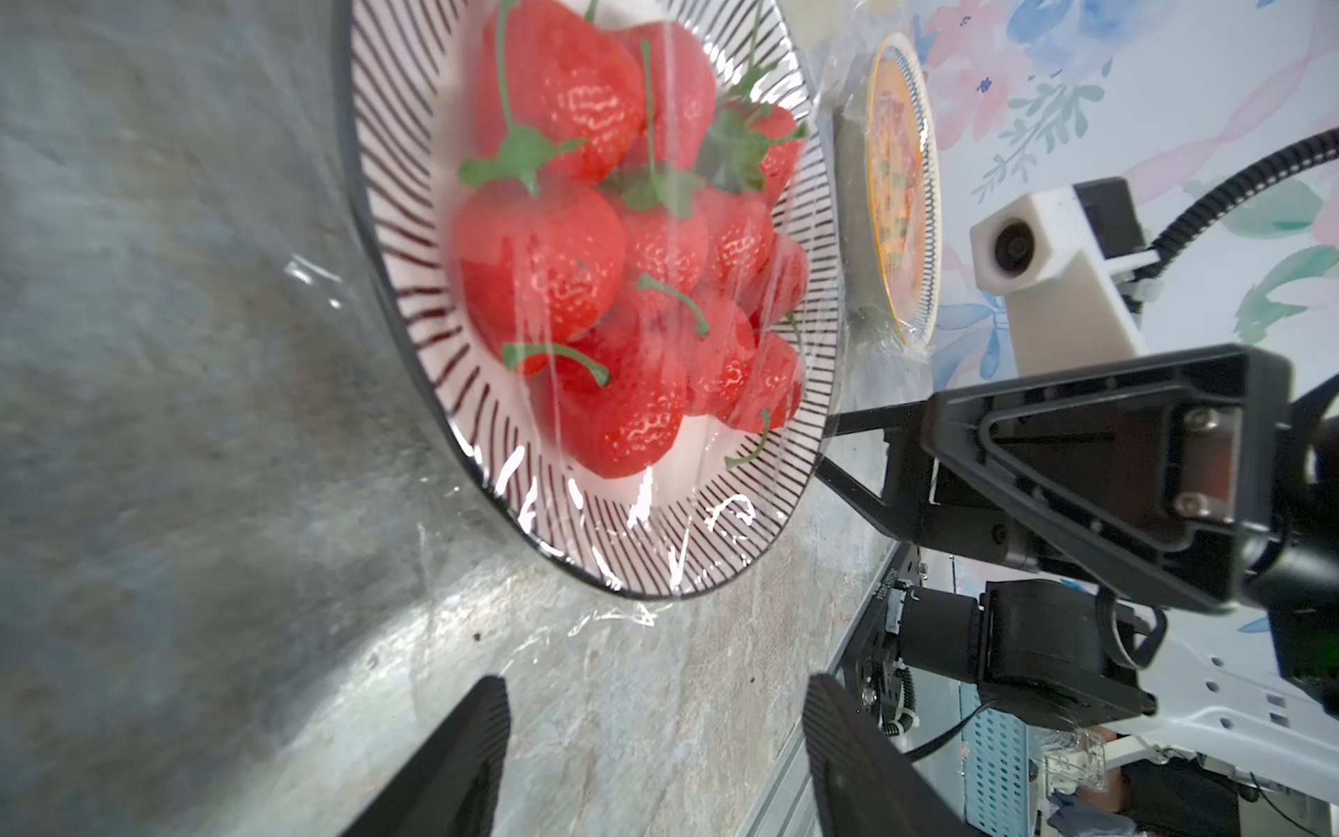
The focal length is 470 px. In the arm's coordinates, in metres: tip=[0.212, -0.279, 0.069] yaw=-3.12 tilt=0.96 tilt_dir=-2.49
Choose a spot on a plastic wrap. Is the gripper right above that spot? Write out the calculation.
Plastic wrap: pixel (597, 199)
Going straight down, the gripper lands at: (508, 621)
Offset right in the image ≈ -0.004 m
Offset up in the image ≈ 0.098 m
Image right, in the arm's axes = (cos(yaw), sin(yaw)) = (cos(-3.12), sin(-3.12)) = (-1.000, -0.022)
Image up, in the arm's axes = (-sin(yaw), cos(yaw)) = (0.022, -1.000)
Move = offset right × image right + offset up × image up = -0.004 × (-1.000, -0.022) + 0.098 × (0.022, -1.000) = (0.006, -0.098) m
Target = tip + move = (0.212, -0.279) + (0.006, -0.098) = (0.218, -0.377) m
Length of the move = √(0.006² + (-0.098)²) = 0.098 m
Lined up (within 0.02 m)? 0.098 ≥ 0.02, so no
